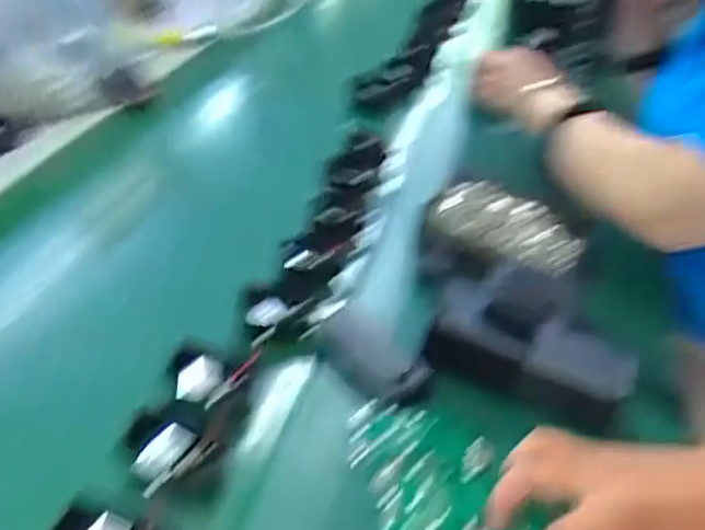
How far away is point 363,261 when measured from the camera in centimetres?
64.4

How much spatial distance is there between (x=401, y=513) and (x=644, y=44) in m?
0.906

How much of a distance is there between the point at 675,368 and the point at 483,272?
0.855 ft

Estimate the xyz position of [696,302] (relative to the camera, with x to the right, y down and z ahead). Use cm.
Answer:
(35.5, 3.9, 64.6)

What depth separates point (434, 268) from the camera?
609 millimetres

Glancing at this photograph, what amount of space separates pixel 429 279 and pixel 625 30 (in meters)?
0.604

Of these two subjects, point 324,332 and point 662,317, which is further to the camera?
point 662,317

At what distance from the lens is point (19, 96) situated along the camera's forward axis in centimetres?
87.1

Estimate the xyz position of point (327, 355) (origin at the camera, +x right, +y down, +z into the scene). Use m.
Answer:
(-0.021, 0.078, 0.538)

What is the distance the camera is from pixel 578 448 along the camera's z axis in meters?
0.398

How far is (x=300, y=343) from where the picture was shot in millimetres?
533

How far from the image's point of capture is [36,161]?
0.844m

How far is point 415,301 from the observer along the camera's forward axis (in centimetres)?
59.6

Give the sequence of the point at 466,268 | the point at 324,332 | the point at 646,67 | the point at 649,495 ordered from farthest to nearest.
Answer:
the point at 646,67 → the point at 466,268 → the point at 324,332 → the point at 649,495

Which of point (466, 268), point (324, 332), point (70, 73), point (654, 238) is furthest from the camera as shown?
point (70, 73)

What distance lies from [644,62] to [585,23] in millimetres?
182

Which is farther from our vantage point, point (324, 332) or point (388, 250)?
point (388, 250)

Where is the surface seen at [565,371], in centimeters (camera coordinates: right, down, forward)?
(16.6, 8.3, 48.9)

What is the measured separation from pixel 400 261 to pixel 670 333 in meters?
0.297

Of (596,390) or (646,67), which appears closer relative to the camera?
(596,390)

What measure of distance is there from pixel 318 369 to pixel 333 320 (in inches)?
2.02

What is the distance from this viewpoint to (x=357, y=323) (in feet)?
1.848

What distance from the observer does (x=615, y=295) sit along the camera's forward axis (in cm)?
60.5
